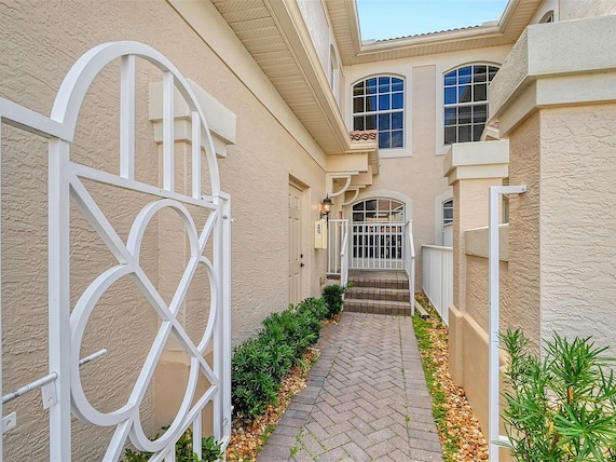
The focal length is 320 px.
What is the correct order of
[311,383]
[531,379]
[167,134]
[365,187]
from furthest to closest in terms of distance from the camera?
1. [365,187]
2. [311,383]
3. [167,134]
4. [531,379]

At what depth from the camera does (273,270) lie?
401cm

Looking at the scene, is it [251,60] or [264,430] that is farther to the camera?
[251,60]

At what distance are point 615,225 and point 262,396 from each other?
256 centimetres

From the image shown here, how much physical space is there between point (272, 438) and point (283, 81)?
3.80 metres

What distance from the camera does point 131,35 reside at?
188 centimetres

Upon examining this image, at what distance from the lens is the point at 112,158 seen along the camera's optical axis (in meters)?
1.76

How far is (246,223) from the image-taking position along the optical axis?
10.9 feet

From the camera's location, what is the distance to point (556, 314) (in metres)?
1.62

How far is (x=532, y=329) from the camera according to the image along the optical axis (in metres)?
1.72

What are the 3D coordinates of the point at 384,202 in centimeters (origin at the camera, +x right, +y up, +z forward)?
(222, 83, 939)

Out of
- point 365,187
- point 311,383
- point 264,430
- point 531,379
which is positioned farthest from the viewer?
point 365,187

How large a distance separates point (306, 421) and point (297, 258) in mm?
2970

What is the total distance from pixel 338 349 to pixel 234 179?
2781 millimetres

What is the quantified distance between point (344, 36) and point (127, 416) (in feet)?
30.1

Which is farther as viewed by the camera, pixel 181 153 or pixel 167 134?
pixel 181 153

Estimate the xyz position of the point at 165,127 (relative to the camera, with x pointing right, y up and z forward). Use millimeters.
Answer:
(-699, 504, 1556)

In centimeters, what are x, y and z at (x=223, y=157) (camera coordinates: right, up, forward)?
(-67, 58, 252)

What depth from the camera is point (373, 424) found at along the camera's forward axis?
2736 mm

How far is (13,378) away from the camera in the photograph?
1.27 m

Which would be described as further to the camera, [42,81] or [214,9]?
[214,9]

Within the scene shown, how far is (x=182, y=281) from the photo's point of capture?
161 centimetres

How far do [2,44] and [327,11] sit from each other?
6.95 metres
